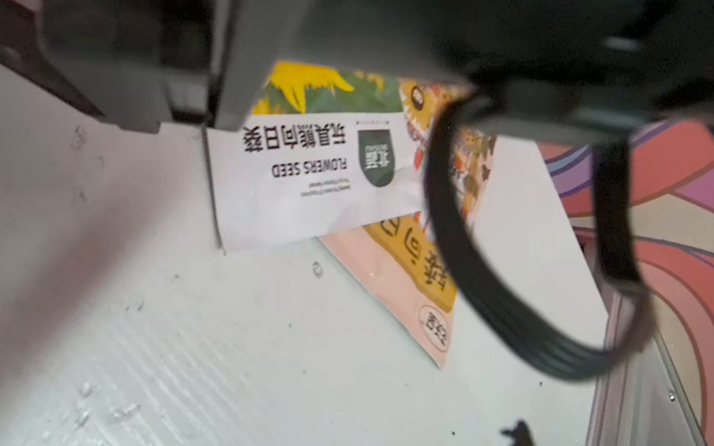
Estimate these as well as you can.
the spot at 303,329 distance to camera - 0.192 m
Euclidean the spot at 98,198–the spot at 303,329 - 0.088 m
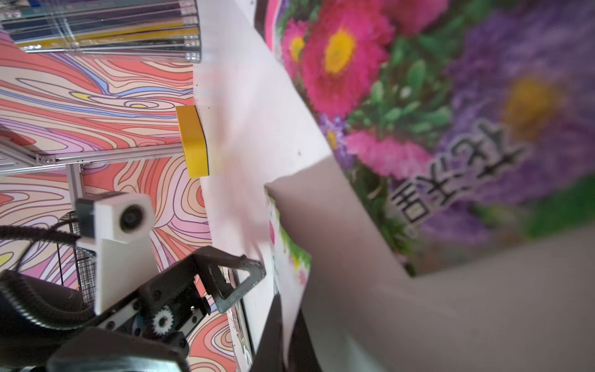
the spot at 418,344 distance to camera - 0.061 m
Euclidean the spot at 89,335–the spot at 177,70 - 0.480 m
